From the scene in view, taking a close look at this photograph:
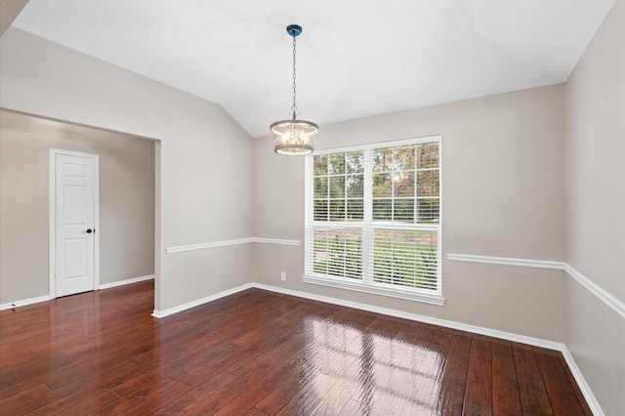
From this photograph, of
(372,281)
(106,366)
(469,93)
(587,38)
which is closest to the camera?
(587,38)

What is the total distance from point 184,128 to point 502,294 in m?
4.31

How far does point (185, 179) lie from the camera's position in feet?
13.1

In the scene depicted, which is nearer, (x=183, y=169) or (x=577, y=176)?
(x=577, y=176)

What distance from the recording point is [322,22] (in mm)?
2500

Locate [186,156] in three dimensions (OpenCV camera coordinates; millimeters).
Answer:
(-1719, -697, 4012)

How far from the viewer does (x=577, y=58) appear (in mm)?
2400

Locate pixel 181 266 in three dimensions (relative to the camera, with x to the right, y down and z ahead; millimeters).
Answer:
(-1760, 779, 3955)

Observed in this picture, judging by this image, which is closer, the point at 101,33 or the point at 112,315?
the point at 101,33

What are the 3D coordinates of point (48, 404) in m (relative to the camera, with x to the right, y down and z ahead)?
(-1.84, 1.37, 2.05)

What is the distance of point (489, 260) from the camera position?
316cm

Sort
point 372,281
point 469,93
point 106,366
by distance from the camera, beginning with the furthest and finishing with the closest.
point 372,281 > point 469,93 > point 106,366

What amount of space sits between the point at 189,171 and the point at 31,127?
2.39 metres

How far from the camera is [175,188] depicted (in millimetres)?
3885

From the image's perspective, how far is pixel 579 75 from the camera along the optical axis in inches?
95.1

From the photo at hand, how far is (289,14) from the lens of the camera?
2.41 metres

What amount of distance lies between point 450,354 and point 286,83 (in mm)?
3450

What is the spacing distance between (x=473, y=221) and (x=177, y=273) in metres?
3.70

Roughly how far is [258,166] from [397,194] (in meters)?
2.44

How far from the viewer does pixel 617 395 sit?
5.53ft

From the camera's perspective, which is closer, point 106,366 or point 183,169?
point 106,366

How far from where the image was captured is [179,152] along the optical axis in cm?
393

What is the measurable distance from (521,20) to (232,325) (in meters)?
3.94
